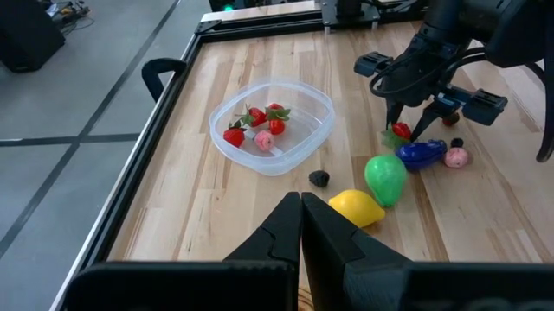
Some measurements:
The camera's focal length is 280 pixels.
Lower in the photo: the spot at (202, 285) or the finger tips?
The spot at (202, 285).
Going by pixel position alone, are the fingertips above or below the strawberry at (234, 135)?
Below.
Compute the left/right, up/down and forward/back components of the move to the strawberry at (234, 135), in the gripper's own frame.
0.084 metres to the left, then 0.064 metres down, then 0.344 metres forward.
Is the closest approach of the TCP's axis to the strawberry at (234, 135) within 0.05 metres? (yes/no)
No.
